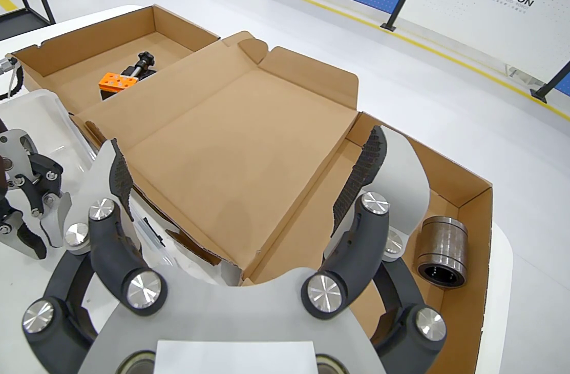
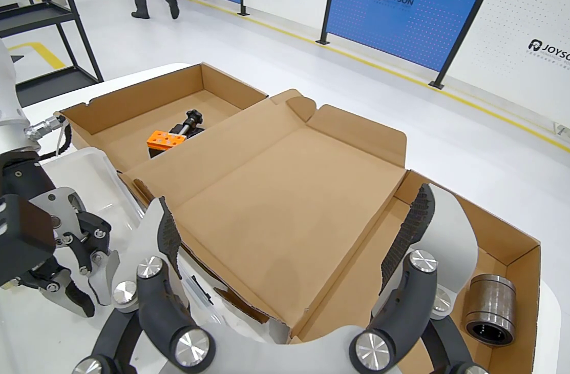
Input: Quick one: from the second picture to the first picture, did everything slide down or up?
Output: up
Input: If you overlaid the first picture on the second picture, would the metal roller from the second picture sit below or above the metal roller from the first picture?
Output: below
